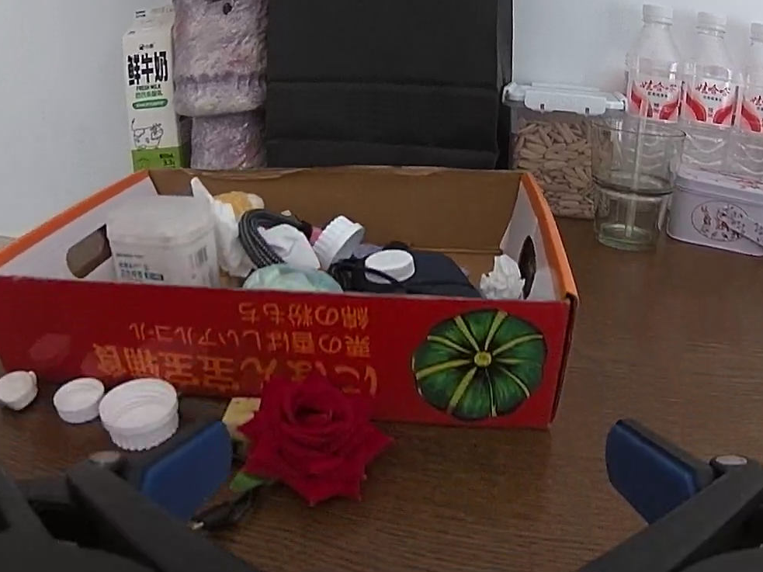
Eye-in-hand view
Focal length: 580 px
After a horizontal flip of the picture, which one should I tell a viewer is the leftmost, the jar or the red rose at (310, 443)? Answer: The jar.
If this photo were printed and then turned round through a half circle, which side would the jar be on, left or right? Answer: Left.
